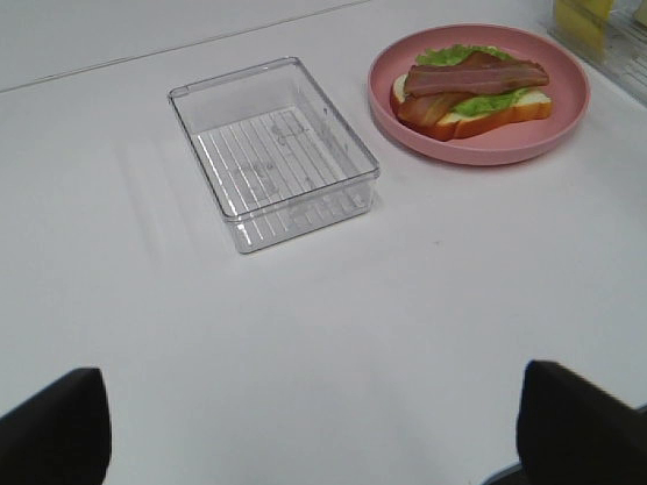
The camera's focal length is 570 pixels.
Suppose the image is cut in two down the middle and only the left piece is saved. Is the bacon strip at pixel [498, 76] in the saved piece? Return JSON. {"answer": "no"}
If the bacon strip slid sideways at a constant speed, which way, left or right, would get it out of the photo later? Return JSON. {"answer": "left"}
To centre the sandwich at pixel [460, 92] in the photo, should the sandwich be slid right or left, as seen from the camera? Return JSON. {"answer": "left"}
